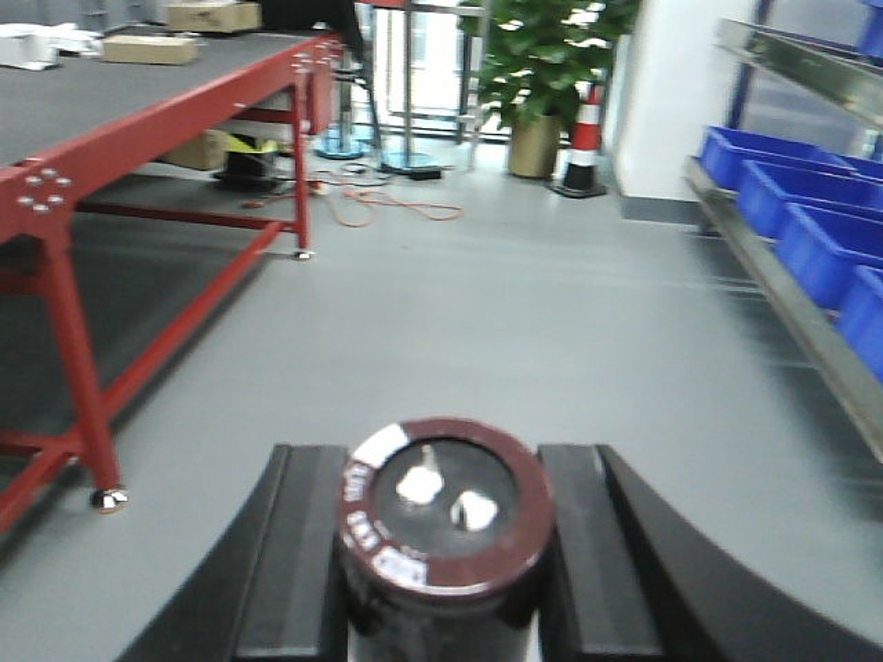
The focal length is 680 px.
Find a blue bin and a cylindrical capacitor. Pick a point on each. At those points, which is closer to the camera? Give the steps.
Blue bin: pixel (822, 244), depth ~ 166.4 cm
Cylindrical capacitor: pixel (446, 517), depth ~ 9.5 cm
Depths: 9.5 < 166.4
Closer: cylindrical capacitor
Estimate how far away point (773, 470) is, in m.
1.66
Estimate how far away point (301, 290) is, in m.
2.40
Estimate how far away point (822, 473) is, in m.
1.66
